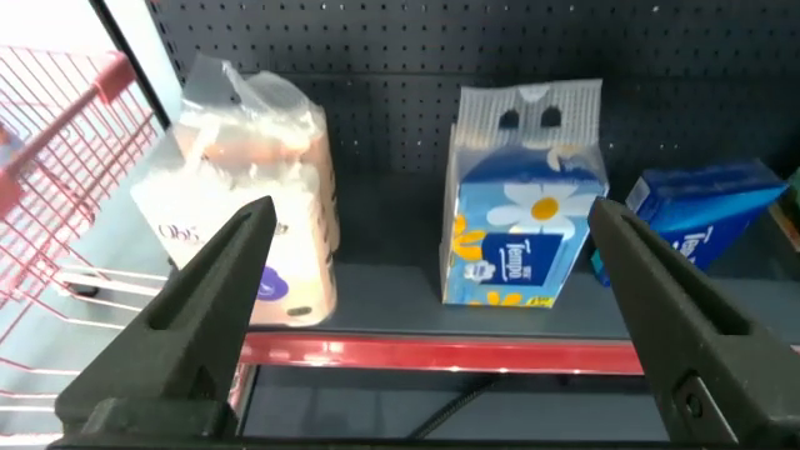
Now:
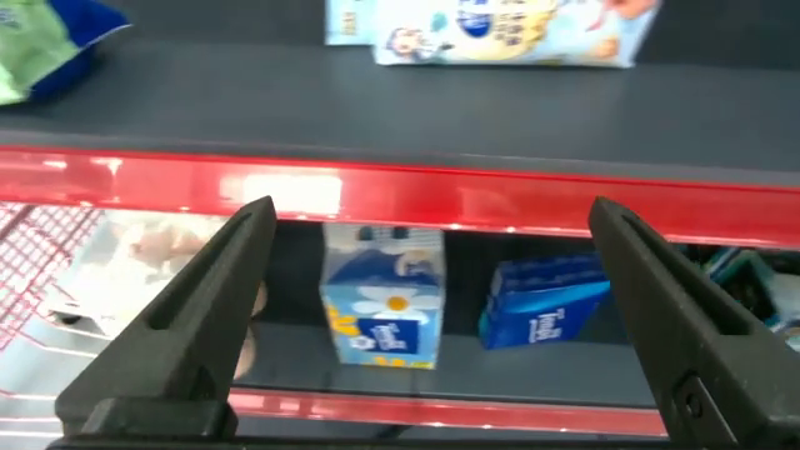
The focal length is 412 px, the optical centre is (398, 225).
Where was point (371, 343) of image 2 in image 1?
[491, 271]
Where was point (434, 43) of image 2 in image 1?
out of view
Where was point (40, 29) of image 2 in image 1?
out of view
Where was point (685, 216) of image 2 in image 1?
out of view
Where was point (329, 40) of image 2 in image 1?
out of view
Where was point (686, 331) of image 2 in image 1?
on the gripper
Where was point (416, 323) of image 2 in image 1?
[559, 237]
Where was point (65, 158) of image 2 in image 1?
out of view
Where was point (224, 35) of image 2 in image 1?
out of view
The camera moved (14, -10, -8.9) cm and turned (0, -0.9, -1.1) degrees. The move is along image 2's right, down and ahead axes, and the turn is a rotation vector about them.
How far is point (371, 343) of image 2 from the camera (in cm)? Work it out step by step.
In image 1: (491, 271)
Lens distortion: small
With the camera's turn undone = (491, 271) rotated by (0, 0.9, 1.1) degrees = (497, 273)
Parallax in x = 497 - 371 = 126 px
Pixels from centre = 497 - 398 = 99 px
Depth = (focal length × move right - pixels from centre × move ahead) / parallax = (412 × 14 - 99 × (-8.9)) / 126 = (5768 - (-881.1)) / 126 = 6649.1 / 126 = 52.8 cm
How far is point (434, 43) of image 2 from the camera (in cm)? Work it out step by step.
In image 1: out of view, so can't triangulate
Depth by eye ≈ 30.3 cm
